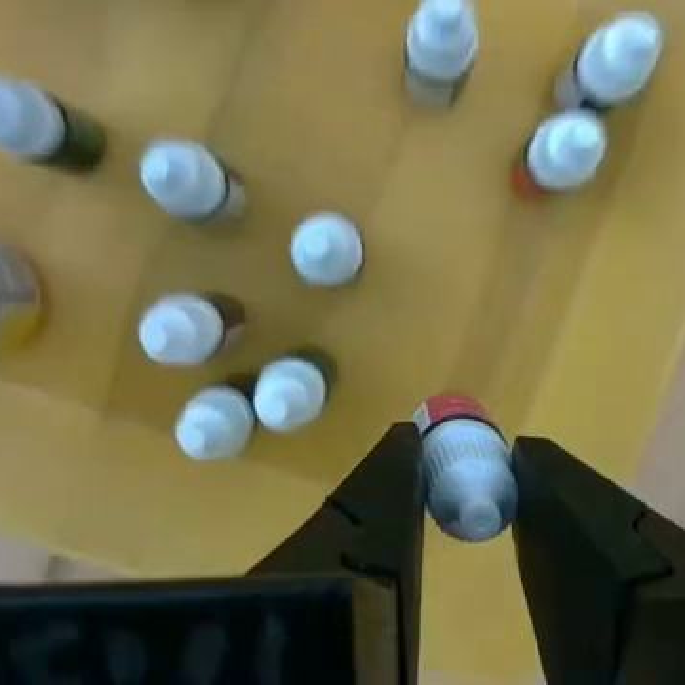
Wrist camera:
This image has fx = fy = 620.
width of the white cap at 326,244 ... 18 millimeters
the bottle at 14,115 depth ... 144 millimeters
